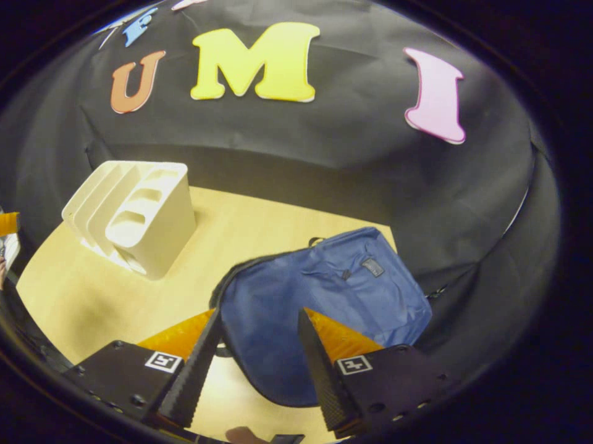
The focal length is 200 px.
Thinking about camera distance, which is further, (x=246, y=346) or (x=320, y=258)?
(x=320, y=258)

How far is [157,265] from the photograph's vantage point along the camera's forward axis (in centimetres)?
33.7

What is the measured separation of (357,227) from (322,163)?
239mm

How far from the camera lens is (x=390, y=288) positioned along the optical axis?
0.349 m

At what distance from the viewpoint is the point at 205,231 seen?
49.3cm

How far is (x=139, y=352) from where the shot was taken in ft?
0.155

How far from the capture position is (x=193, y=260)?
1.365 ft

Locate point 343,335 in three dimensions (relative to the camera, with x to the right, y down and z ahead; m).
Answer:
(0.030, 0.070, 0.096)

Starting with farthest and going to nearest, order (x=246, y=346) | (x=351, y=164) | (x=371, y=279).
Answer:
(x=351, y=164)
(x=371, y=279)
(x=246, y=346)

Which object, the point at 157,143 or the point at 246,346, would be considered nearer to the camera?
the point at 246,346

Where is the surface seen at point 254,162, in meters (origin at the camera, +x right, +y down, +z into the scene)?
(-0.109, -0.189, 0.531)

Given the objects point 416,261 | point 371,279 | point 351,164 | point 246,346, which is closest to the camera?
point 246,346

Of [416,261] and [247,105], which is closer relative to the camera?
[247,105]

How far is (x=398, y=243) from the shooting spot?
60.2cm

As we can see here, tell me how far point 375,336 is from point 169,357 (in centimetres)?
33.7

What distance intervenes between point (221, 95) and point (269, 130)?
6.85 inches

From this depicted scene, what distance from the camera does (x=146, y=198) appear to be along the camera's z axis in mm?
352

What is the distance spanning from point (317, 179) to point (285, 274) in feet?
1.032

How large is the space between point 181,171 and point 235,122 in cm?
20.6

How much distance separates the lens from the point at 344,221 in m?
0.614

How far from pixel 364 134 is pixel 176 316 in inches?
23.68

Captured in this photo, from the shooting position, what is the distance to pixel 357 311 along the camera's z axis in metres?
0.314

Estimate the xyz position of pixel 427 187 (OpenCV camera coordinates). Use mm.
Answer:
(363, -113, 464)
